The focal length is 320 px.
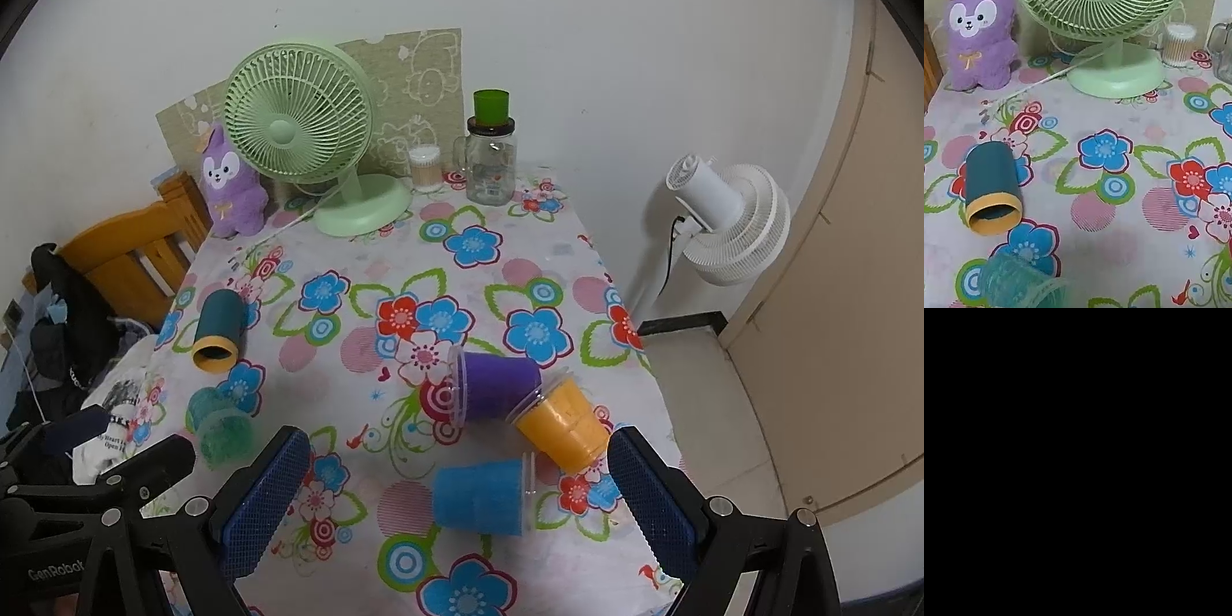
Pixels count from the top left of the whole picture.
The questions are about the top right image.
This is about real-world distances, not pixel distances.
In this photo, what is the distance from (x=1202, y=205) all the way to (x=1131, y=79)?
0.844 feet

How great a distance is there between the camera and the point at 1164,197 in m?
0.383

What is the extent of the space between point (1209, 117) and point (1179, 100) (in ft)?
0.199

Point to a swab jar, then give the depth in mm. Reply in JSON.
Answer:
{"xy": [1180, 44], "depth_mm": 554}

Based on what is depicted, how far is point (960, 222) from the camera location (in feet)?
1.276

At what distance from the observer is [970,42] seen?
51.5 cm

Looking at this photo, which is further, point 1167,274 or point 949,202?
point 949,202

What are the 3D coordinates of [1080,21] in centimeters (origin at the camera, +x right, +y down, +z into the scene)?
(-0.4, -17.7, 40.3)

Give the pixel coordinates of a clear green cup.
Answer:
(1027, 293)

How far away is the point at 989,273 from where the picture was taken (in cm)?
28.2

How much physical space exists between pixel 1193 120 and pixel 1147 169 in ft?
0.434

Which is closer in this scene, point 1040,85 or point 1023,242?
point 1023,242

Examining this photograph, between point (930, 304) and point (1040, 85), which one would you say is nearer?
point (930, 304)

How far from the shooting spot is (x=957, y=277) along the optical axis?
1.107ft

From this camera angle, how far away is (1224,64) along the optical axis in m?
0.530

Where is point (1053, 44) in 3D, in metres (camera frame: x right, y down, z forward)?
(-0.058, -0.226, 0.638)

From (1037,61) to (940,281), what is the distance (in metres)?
0.446

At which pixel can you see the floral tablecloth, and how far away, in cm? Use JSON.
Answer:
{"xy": [1146, 190], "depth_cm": 39.4}

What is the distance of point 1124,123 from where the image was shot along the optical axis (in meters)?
0.482

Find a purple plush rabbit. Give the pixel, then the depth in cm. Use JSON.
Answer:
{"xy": [982, 31], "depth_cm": 50.9}

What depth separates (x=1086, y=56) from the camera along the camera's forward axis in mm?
575
